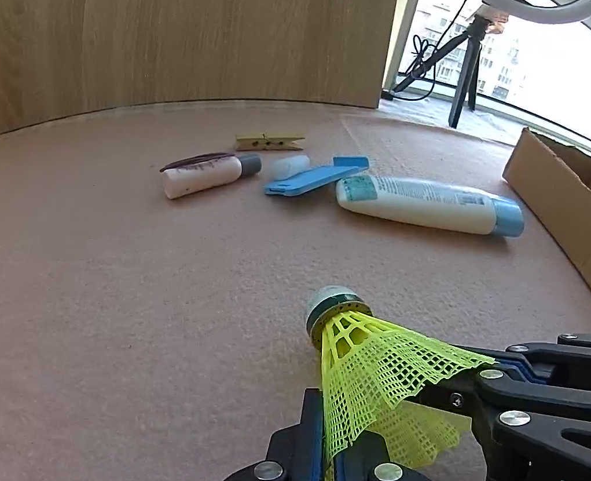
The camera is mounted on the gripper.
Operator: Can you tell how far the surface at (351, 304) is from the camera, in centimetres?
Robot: 13.5 centimetres.
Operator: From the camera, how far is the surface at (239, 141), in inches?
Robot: 11.5 inches.
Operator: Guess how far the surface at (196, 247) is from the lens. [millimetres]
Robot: 199 millimetres.
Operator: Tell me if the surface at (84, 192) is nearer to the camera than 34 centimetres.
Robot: Yes.
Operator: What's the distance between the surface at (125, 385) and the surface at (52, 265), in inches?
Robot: 3.9 inches.
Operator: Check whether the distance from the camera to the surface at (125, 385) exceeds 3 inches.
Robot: Yes.
